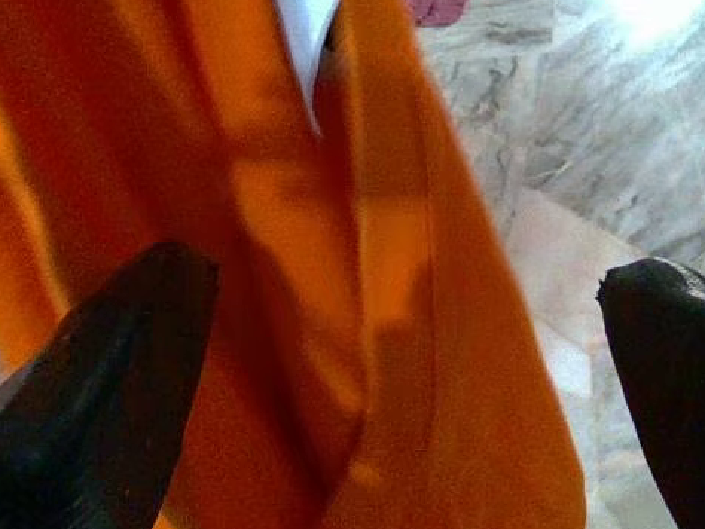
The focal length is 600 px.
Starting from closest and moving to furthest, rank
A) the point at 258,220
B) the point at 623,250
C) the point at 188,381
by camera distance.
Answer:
the point at 188,381, the point at 258,220, the point at 623,250

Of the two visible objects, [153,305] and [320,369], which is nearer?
[153,305]

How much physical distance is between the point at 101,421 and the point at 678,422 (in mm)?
71

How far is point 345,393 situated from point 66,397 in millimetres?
68

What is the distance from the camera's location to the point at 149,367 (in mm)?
74

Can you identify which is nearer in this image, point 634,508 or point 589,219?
point 634,508

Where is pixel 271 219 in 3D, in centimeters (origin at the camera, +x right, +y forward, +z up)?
(-1.6, 12.0, 0.9)

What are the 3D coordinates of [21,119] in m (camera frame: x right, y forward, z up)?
(-0.049, 0.090, 0.021)

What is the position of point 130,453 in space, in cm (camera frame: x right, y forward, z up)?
(-2.5, 7.0, -2.2)

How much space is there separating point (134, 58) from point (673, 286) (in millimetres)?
95

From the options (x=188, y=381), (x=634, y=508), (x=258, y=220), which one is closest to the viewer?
(x=188, y=381)

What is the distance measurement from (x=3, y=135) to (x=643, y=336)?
0.321ft

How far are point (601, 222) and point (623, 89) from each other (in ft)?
1.179

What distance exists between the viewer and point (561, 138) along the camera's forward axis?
117.4 centimetres

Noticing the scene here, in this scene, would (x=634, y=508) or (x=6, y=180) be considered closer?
(x=6, y=180)

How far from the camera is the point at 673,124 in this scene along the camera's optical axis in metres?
1.109

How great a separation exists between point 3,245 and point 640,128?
1221 millimetres

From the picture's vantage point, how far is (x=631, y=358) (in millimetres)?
91

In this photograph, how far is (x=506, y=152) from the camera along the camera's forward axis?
47.09 inches

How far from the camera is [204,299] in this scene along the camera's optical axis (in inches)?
3.60

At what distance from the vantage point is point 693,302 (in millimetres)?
78

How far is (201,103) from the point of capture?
11.9cm

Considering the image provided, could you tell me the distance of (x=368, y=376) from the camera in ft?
0.388
